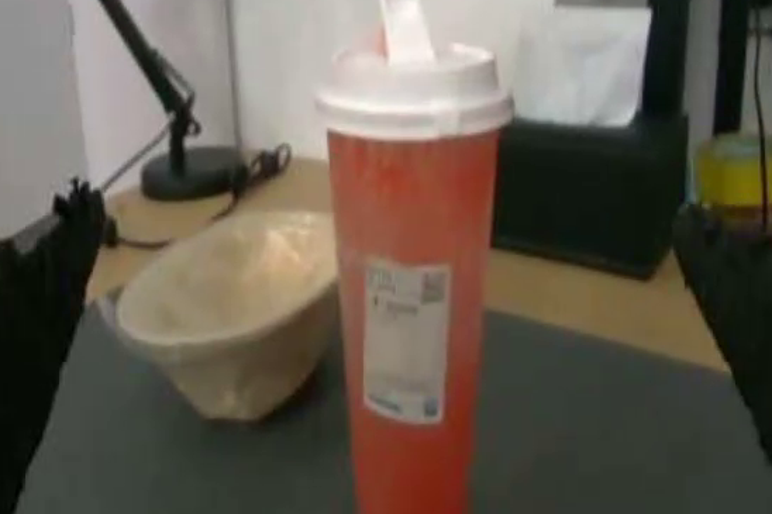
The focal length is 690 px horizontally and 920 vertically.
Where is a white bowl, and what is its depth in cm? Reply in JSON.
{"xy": [257, 323], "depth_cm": 40.4}
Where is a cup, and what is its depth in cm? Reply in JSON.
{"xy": [416, 111], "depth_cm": 27.5}
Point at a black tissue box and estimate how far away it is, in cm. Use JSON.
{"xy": [590, 196], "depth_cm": 62.6}
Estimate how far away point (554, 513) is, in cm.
36.8
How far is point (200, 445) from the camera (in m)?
0.442
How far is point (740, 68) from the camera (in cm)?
125.2
